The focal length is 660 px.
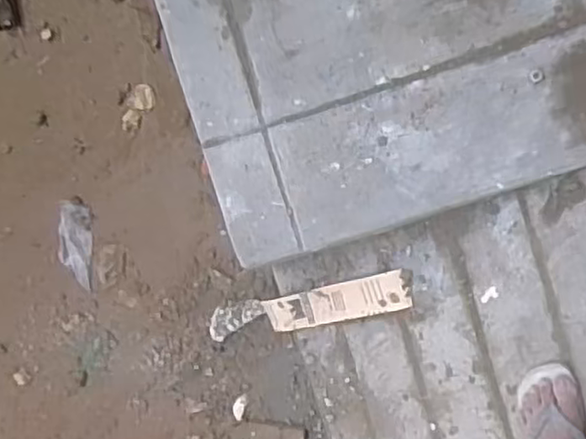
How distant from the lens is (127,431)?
132.9 cm

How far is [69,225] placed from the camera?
4.440 ft

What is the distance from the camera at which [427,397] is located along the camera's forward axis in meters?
1.074

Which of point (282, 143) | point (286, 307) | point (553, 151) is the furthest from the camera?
point (286, 307)

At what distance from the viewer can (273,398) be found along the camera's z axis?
4.083 ft

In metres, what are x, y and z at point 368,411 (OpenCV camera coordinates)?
(0.134, 0.339, 1.140)

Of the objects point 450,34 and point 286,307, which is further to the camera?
point 286,307

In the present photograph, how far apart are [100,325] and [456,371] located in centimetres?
70.6

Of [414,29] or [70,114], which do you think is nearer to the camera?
[414,29]

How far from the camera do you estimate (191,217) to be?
1.304 metres

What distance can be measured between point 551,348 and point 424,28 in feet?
1.670

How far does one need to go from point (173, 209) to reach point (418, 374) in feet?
1.861

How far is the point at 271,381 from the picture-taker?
1.246 metres

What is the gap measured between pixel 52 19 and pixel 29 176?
301mm

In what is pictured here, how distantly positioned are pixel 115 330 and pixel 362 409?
51.7 centimetres

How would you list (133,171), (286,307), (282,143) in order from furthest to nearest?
(133,171) > (286,307) > (282,143)

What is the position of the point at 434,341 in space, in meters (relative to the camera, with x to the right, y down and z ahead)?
(0.232, 0.199, 1.057)

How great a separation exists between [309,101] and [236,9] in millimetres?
183

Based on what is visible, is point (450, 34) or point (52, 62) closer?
point (450, 34)

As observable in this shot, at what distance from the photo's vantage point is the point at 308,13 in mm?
1017

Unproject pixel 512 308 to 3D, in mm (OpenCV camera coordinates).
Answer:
(339, 137, 985)

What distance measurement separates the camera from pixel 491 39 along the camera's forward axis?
0.924m

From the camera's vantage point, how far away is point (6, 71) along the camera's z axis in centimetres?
137.2
